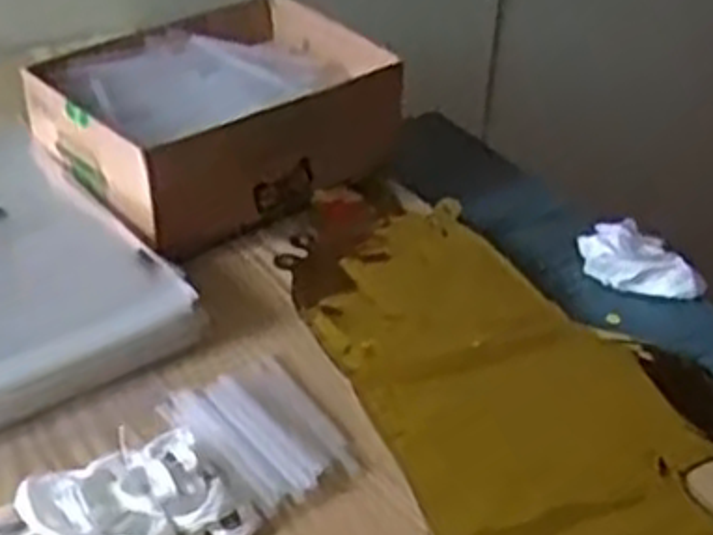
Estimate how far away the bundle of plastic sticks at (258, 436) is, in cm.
54.3
